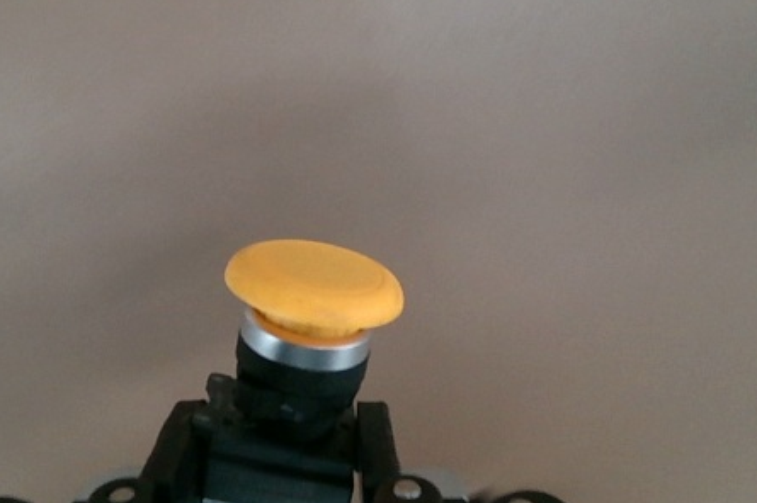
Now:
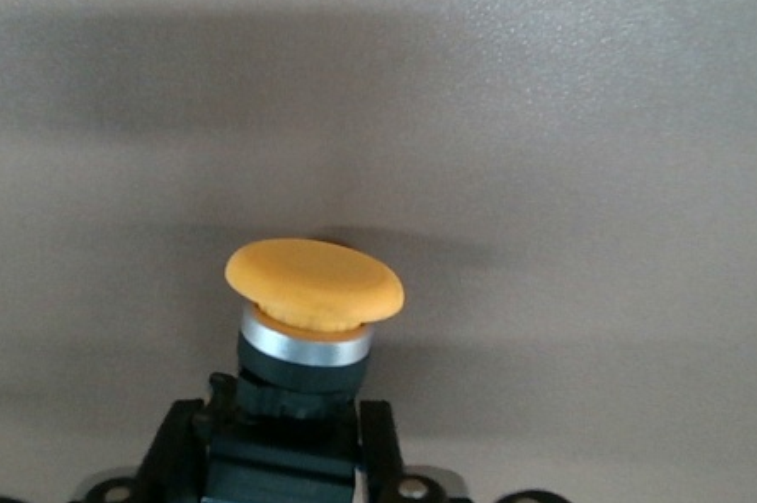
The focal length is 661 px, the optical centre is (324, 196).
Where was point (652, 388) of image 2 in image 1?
out of view
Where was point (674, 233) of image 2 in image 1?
out of view
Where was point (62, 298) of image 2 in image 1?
[477, 45]
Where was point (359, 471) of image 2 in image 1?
on the gripper
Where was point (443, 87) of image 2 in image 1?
out of view
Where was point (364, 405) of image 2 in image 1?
on the gripper
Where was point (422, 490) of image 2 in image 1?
on the gripper
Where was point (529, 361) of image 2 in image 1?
out of view
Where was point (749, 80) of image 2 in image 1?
out of view
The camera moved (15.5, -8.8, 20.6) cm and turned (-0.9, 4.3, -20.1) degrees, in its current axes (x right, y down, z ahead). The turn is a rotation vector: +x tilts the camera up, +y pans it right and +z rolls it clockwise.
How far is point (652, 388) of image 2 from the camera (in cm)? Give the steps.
In image 1: out of view, so can't triangulate
Estimated depth ≈ 17.0 cm
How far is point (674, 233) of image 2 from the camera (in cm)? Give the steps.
In image 1: out of view, so can't triangulate
Estimated depth ≈ 16.0 cm
